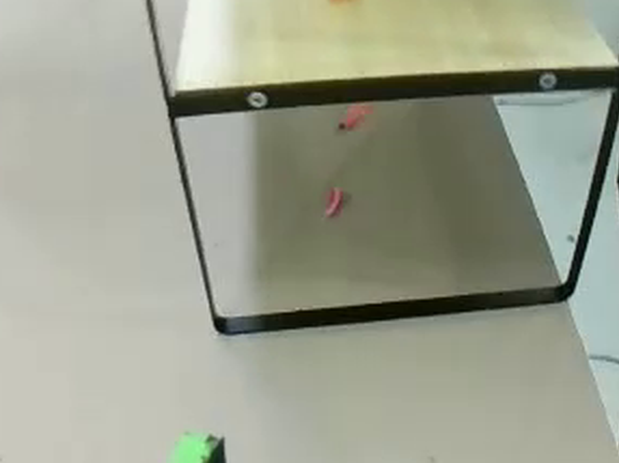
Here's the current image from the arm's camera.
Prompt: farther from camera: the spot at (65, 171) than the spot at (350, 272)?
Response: Yes

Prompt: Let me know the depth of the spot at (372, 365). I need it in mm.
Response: 414 mm, roughly.

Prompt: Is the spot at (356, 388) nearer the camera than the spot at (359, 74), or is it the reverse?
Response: The spot at (359, 74) is closest.

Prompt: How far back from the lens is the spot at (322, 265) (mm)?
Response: The depth is 472 mm.

